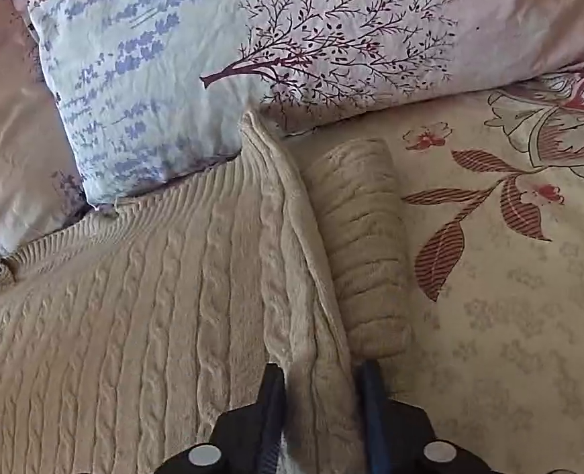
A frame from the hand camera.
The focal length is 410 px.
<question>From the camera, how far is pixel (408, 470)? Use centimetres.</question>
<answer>7.0</answer>
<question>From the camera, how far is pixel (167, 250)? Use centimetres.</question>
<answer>19.9</answer>
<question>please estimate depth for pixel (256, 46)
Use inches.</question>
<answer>8.1</answer>
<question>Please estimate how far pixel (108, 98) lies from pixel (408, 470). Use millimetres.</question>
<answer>263</answer>
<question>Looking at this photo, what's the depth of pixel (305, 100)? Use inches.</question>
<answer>8.8</answer>
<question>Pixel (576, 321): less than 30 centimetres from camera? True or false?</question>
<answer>True.</answer>
